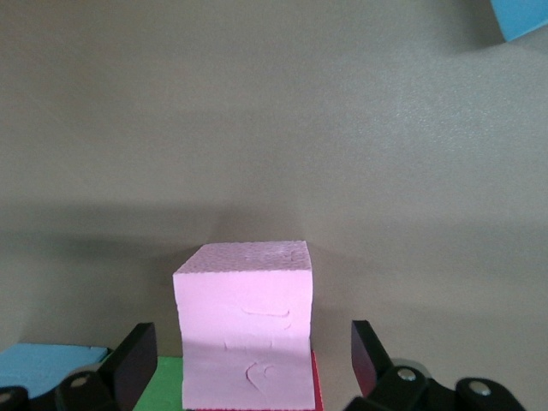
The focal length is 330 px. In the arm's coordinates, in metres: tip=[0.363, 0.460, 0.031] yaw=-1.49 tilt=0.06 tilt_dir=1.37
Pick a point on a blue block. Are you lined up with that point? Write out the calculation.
Blue block: at (37, 367)
Where the gripper would land: (254, 327)
Gap right in the image ≈ -0.126 m
Gap up in the image ≈ -0.031 m
Image right, in the arm's axes = (cos(yaw), sin(yaw)) = (cos(-1.49), sin(-1.49)) = (0.081, -0.997)
Image up, in the arm's axes = (-sin(yaw), cos(yaw)) = (0.997, 0.081)
Move = gap right * image right + gap up * image up = -0.126 * (0.081, -0.997) + (-0.031) * (0.997, 0.081) = (-0.041, 0.123) m
Target = tip + move = (0.363, 0.460) + (-0.041, 0.123) = (0.322, 0.583) m
Length of the move = sqrt((-0.041)^2 + 0.123^2) = 0.130 m
Lined up (within 0.02 m)? 0.130 >= 0.02, so no
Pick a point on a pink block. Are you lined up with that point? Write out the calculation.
Pink block: at (244, 293)
Where the gripper would land: (254, 327)
Gap right in the image ≈ -0.001 m
Gap up in the image ≈ 0.027 m
Image right, in the arm's axes = (cos(yaw), sin(yaw)) = (cos(-1.49), sin(-1.49)) = (0.081, -0.997)
Image up, in the arm's axes = (-sin(yaw), cos(yaw)) = (0.997, 0.081)
Move = gap right * image right + gap up * image up = -0.001 * (0.081, -0.997) + 0.027 * (0.997, 0.081) = (0.027, 0.003) m
Target = tip + move = (0.363, 0.460) + (0.027, 0.003) = (0.390, 0.463) m
Length of the move = sqrt(0.027^2 + 0.003^2) = 0.027 m
Lined up (within 0.02 m)? 0.027 >= 0.02, so no
